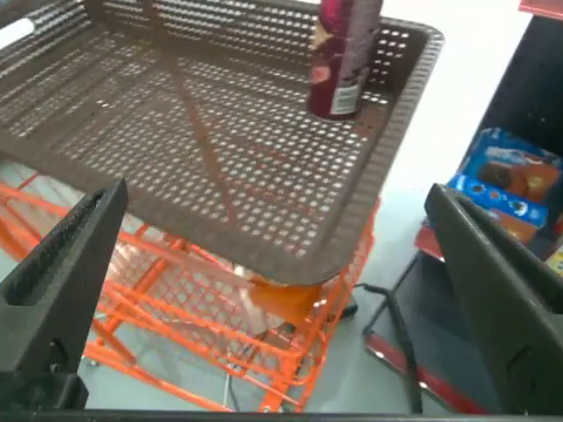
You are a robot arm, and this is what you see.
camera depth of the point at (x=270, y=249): 280 millimetres
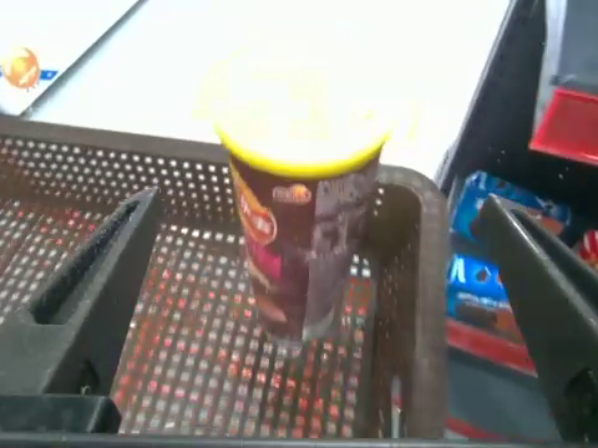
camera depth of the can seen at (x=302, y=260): 188 millimetres
